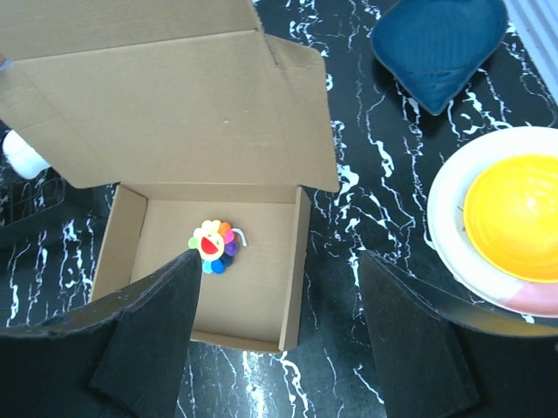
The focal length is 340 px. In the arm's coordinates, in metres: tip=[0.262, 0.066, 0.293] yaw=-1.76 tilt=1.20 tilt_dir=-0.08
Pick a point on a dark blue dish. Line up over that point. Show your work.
Dark blue dish: pixel (432, 43)
Spot straight below the gripper: (351, 298)
Error right in the image ≈ 0.133 m
Error up in the image ≈ 0.324 m
Image right, in the arm's axes = (cos(yaw), sin(yaw)) = (cos(-1.76), sin(-1.76)) = (-0.188, -0.982)
Image up, in the arm's axes = (-sin(yaw), cos(yaw)) = (0.982, -0.188)
Move = error right × image right + error up × image up = 0.133 × (-0.188, -0.982) + 0.324 × (0.982, -0.188) = (0.293, -0.192) m
New position = tip + move = (0.262, 0.066) + (0.293, -0.192) = (0.555, -0.126) m
Length of the move = √(0.293² + (-0.192)²) = 0.350 m
Lined up before the move (within 0.02 m)? 0.350 ≥ 0.02, so no
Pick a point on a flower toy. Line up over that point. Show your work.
Flower toy: pixel (215, 244)
Spot straight below the gripper: (351, 298)
Error right in the image ≈ -0.167 m
Error up in the image ≈ 0.073 m
Image right, in the arm's axes = (cos(yaw), sin(yaw)) = (cos(-1.76), sin(-1.76)) = (-0.188, -0.982)
Image up, in the arm's axes = (-sin(yaw), cos(yaw)) = (0.982, -0.188)
Move = error right × image right + error up × image up = -0.167 × (-0.188, -0.982) + 0.073 × (0.982, -0.188) = (0.103, 0.150) m
New position = tip + move = (0.262, 0.066) + (0.103, 0.150) = (0.365, 0.216) m
Length of the move = √(0.103² + 0.150²) = 0.182 m
Lined up before the move (within 0.02 m)? 0.182 ≥ 0.02, so no
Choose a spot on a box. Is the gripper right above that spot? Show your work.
Box: pixel (169, 99)
Spot straight below the gripper: (351, 298)
Error right in the image ≈ -0.139 m
Error up in the image ≈ 0.178 m
Image right, in the arm's axes = (cos(yaw), sin(yaw)) = (cos(-1.76), sin(-1.76)) = (-0.188, -0.982)
Image up, in the arm's axes = (-sin(yaw), cos(yaw)) = (0.982, -0.188)
Move = error right × image right + error up × image up = -0.139 × (-0.188, -0.982) + 0.178 × (0.982, -0.188) = (0.201, 0.103) m
New position = tip + move = (0.262, 0.066) + (0.201, 0.103) = (0.463, 0.169) m
Length of the move = √(0.201² + 0.103²) = 0.226 m
Lined up (within 0.02 m)? 0.226 ≥ 0.02, so no
